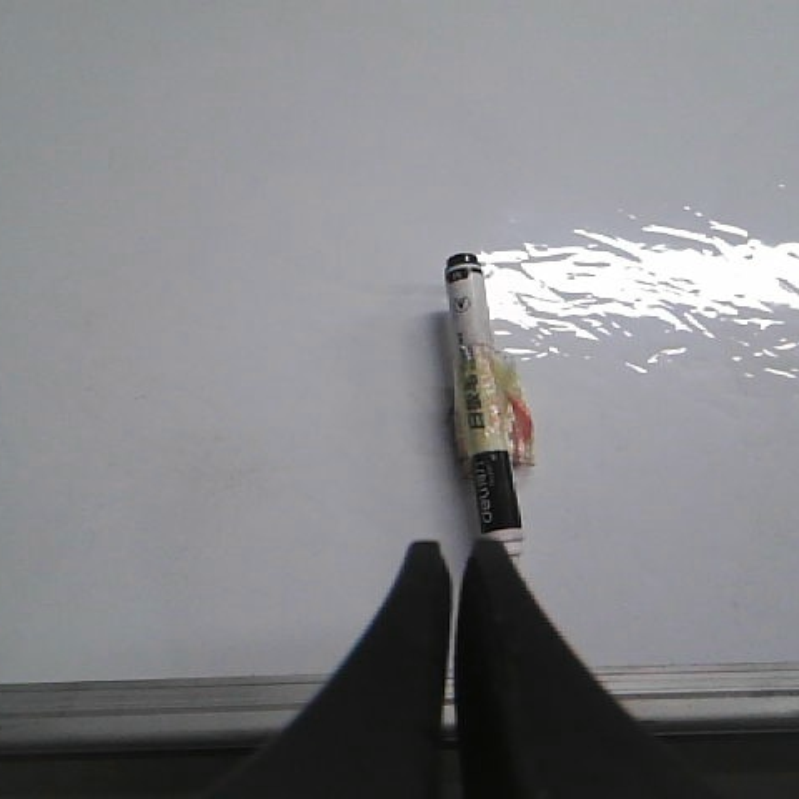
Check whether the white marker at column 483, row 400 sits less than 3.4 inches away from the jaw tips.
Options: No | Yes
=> No
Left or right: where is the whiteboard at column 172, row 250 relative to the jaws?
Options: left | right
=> left
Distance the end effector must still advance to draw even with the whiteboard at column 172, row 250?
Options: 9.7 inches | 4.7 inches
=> 9.7 inches
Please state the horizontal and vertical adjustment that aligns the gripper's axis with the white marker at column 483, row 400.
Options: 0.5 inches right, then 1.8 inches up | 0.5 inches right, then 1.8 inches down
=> 0.5 inches right, then 1.8 inches down
